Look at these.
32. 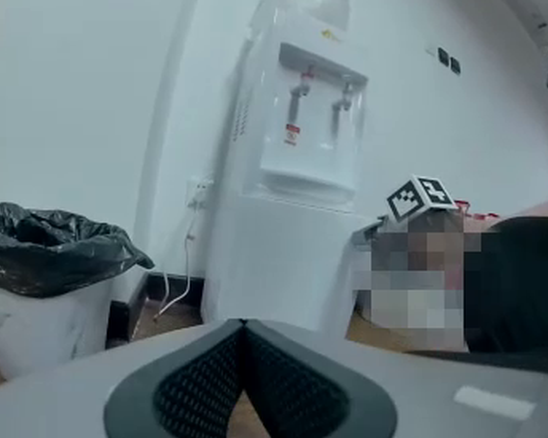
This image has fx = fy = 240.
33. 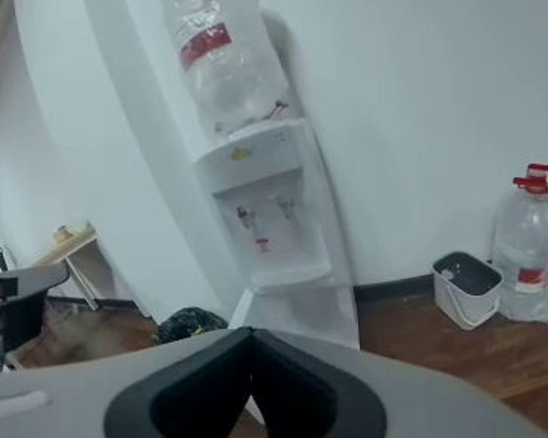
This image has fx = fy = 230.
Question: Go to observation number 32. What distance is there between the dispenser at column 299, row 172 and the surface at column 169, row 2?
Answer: ~0.536 meters

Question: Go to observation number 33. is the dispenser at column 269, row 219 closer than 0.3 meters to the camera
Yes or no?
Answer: no

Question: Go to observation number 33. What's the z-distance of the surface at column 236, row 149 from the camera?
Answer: ~0.509 meters

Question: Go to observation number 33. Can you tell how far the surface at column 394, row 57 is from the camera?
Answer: ~0.596 meters

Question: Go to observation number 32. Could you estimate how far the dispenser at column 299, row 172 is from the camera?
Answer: ~0.531 meters

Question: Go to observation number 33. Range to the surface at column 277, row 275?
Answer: ~0.663 meters

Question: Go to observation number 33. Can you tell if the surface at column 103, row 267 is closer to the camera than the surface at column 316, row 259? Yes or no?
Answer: no

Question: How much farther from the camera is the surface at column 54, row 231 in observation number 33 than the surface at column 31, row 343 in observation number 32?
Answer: 1.217 meters

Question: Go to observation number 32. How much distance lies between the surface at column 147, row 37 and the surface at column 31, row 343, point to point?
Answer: ~0.630 meters

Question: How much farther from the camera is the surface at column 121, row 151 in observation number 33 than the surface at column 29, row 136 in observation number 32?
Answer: 0.322 meters

